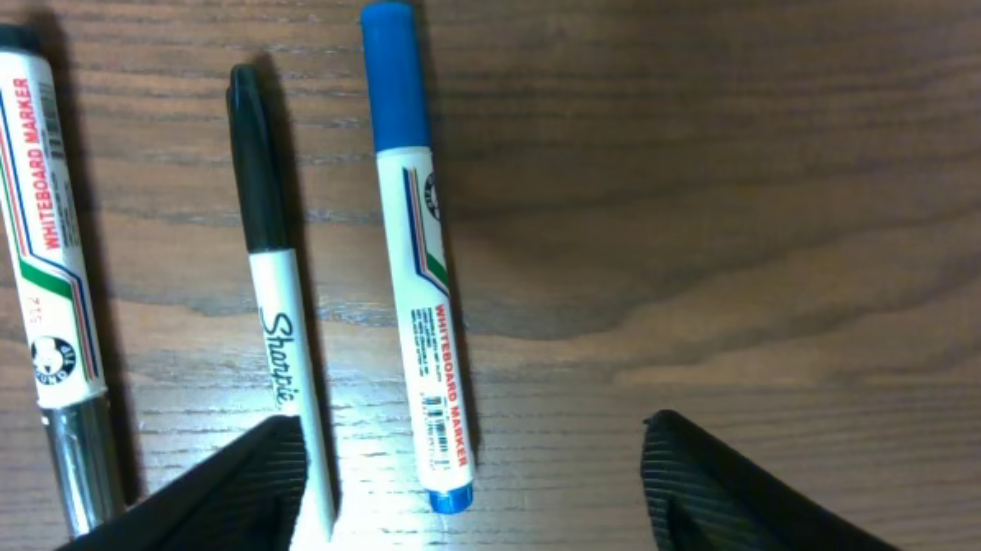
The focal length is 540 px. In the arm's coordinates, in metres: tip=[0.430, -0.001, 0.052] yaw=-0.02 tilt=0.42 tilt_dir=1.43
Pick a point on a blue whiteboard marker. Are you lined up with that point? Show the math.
Blue whiteboard marker: at (417, 245)
Where the gripper would land: (459, 383)
Gap right in the picture ≈ -0.012 m
Gap up in the picture ≈ 0.037 m
Picture right, in the arm's axes = (cos(yaw), sin(yaw)) = (cos(-0.02), sin(-0.02)) = (1.000, -0.020)
Picture up, in the arm's axes = (-sin(yaw), cos(yaw)) = (0.020, 1.000)
Move = gap right × picture right + gap up × picture up = -0.012 × (1.000, -0.020) + 0.037 × (0.020, 1.000) = (-0.011, 0.037) m
New position = tip + move = (0.430, -0.001) + (-0.011, 0.037) = (0.419, 0.036) m
Length of the move = √((-0.011)² + 0.037²) = 0.039 m
Lined up (within 0.02 m)? 0.039 ≥ 0.02, so no
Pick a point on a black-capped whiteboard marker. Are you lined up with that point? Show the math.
Black-capped whiteboard marker: at (46, 245)
Where the gripper would land: (459, 383)
Gap right in the picture ≈ -0.110 m
Gap up in the picture ≈ 0.037 m
Picture right, in the arm's axes = (cos(yaw), sin(yaw)) = (cos(-0.02), sin(-0.02)) = (1.000, -0.020)
Picture up, in the arm's axes = (-sin(yaw), cos(yaw)) = (0.020, 1.000)
Move = gap right × picture right + gap up × picture up = -0.110 × (1.000, -0.020) + 0.037 × (0.020, 1.000) = (-0.109, 0.039) m
New position = tip + move = (0.430, -0.001) + (-0.109, 0.039) = (0.321, 0.038) m
Length of the move = √((-0.109)² + 0.039²) = 0.116 m
Lined up (within 0.02 m)? 0.116 ≥ 0.02, so no
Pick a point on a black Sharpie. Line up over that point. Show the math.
Black Sharpie: at (274, 277)
Where the gripper would land: (459, 383)
Gap right in the picture ≈ -0.051 m
Gap up in the picture ≈ 0.029 m
Picture right, in the arm's axes = (cos(yaw), sin(yaw)) = (cos(-0.02), sin(-0.02)) = (1.000, -0.020)
Picture up, in the arm's axes = (-sin(yaw), cos(yaw)) = (0.020, 1.000)
Move = gap right × picture right + gap up × picture up = -0.051 × (1.000, -0.020) + 0.029 × (0.020, 1.000) = (-0.050, 0.030) m
New position = tip + move = (0.430, -0.001) + (-0.050, 0.030) = (0.380, 0.029) m
Length of the move = √((-0.050)² + 0.030²) = 0.058 m
Already lined up (within 0.02 m)? 0.058 ≥ 0.02, so no
